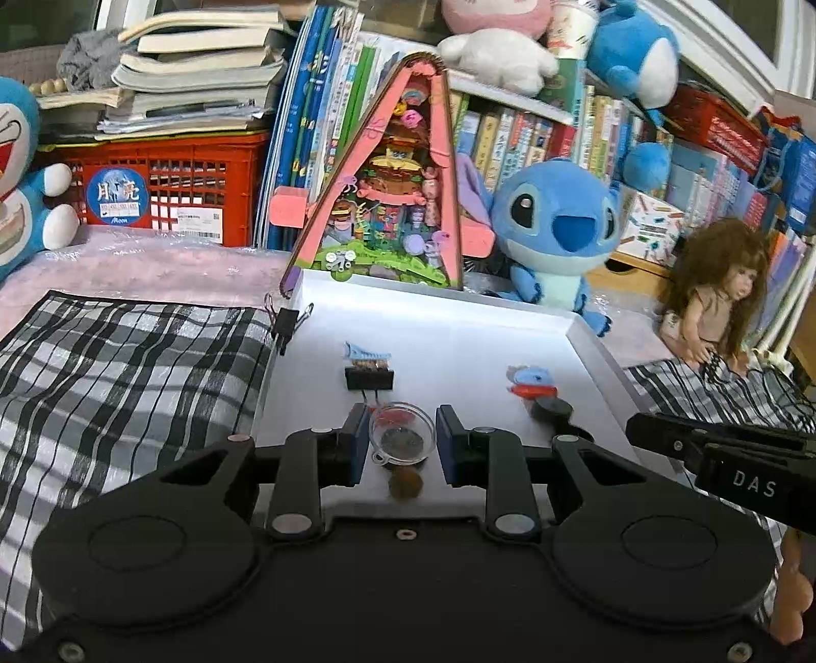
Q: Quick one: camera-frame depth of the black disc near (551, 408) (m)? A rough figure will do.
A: 0.28 m
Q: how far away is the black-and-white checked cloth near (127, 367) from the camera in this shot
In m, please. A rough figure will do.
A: 0.23 m
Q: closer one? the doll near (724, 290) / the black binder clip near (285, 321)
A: The black binder clip
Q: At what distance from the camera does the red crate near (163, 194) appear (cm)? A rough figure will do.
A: 36 cm
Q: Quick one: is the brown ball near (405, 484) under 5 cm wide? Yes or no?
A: Yes
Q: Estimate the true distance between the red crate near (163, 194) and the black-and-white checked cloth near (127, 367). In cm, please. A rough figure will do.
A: 24 cm
